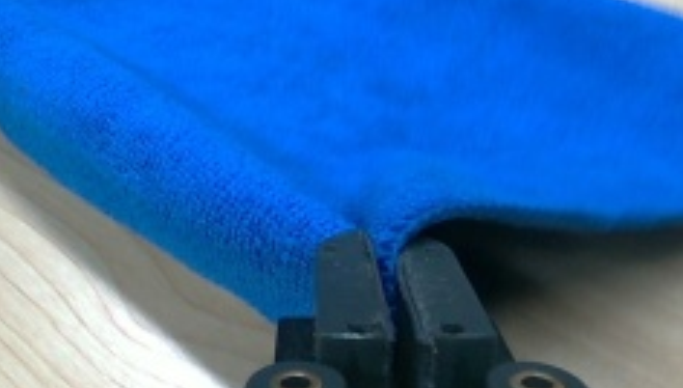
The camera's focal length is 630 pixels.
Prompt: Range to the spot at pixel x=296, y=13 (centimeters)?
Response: 25.9 cm

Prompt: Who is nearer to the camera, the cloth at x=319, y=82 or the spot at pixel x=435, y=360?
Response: the spot at pixel x=435, y=360

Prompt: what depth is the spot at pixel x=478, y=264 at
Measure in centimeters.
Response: 18.6 cm

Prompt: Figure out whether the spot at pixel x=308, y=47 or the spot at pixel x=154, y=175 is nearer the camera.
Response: the spot at pixel x=154, y=175

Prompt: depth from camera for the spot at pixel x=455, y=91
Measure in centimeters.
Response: 21.9 cm

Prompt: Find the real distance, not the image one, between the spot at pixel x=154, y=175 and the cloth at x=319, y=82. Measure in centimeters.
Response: 8.6 cm

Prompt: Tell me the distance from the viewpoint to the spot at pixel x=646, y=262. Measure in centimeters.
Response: 18.2 cm

